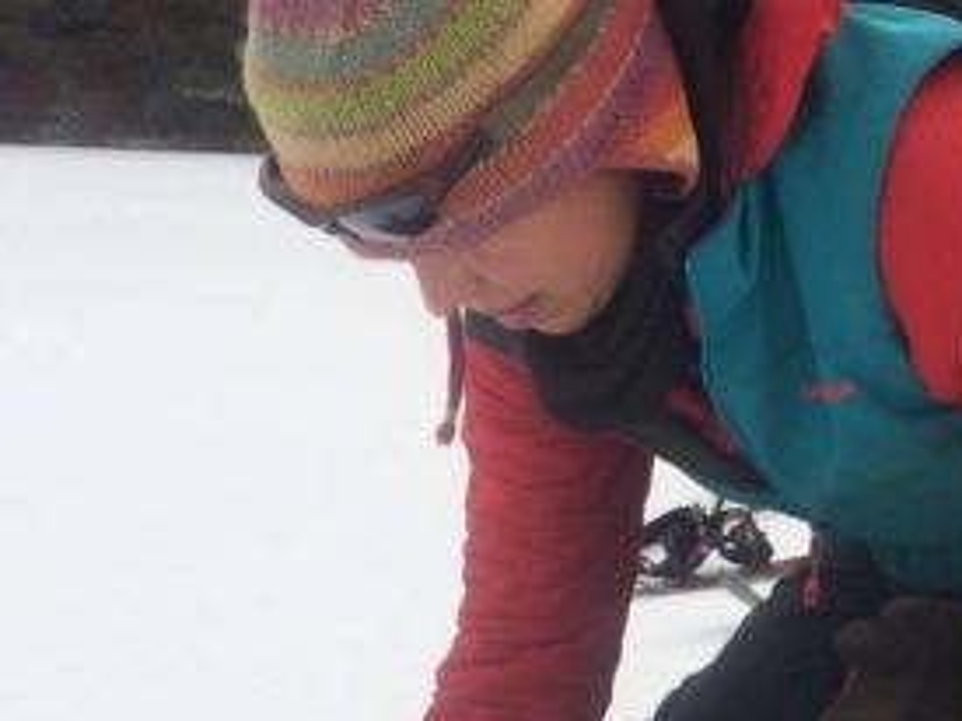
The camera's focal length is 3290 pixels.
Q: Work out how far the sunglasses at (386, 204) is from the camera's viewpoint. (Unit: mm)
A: roughly 1979 millimetres
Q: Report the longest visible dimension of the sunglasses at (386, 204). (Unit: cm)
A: roughly 13.9 centimetres
